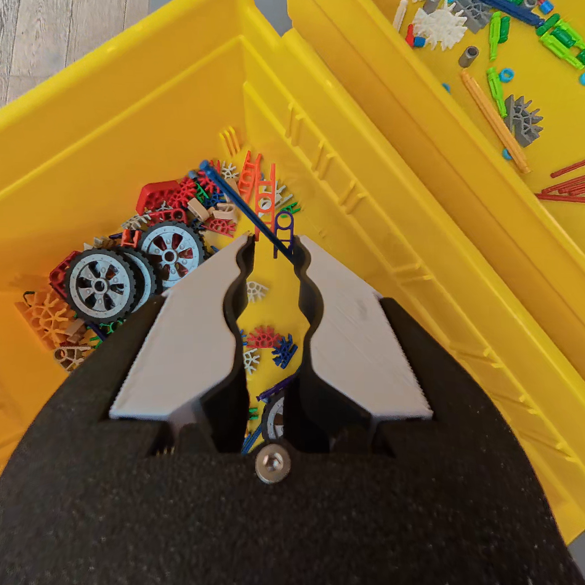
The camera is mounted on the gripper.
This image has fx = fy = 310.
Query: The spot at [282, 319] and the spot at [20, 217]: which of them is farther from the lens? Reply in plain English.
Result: Between the spot at [282, 319] and the spot at [20, 217], the one lying at greater depth is the spot at [282, 319].
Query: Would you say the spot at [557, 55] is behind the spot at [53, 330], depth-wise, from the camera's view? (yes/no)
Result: Yes.
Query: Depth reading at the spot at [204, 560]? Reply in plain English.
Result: The camera is separated from the spot at [204, 560] by 44 millimetres.
